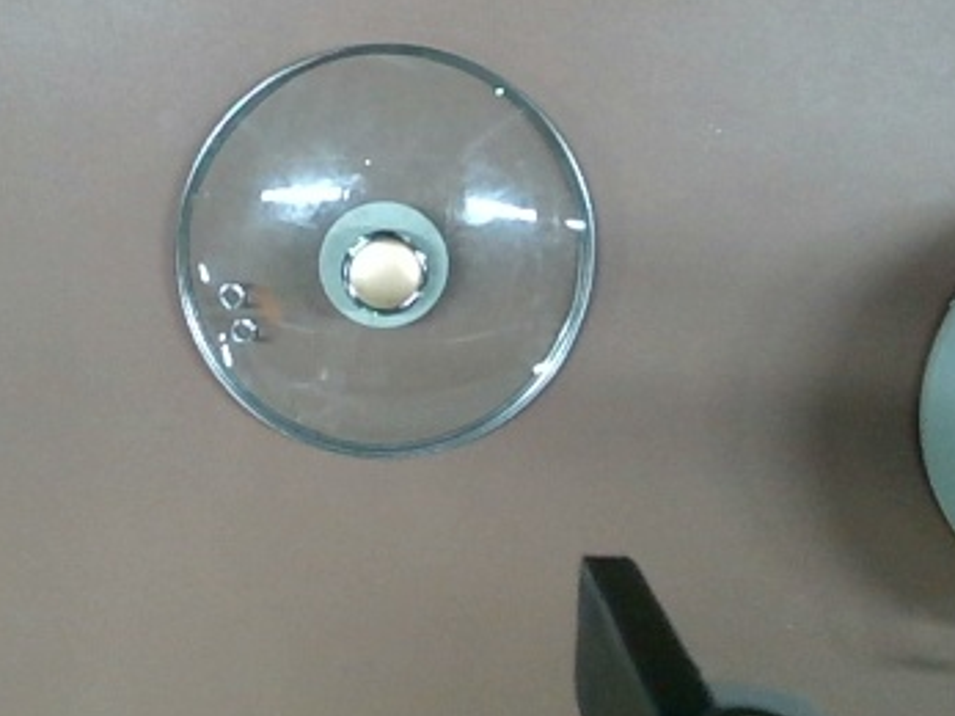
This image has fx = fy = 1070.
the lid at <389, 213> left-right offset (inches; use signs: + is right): +1.6
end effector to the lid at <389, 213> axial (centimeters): 42.1
